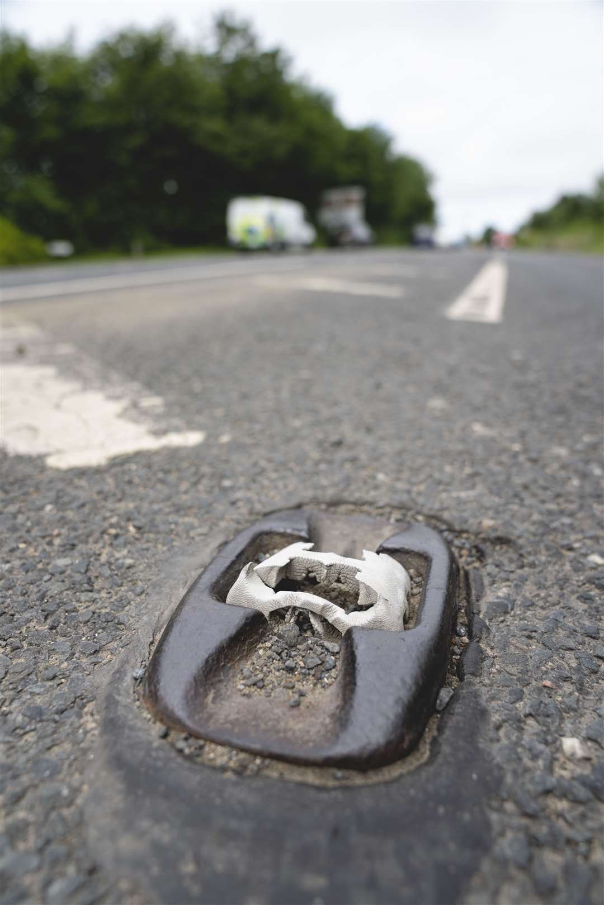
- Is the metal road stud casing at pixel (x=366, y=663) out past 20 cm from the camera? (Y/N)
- Y.
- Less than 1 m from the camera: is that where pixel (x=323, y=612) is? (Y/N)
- Y.
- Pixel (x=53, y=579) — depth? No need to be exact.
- About 50 cm.
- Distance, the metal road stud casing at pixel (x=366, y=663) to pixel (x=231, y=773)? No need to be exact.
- About 10 cm.
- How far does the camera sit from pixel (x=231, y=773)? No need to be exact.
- About 43 cm.
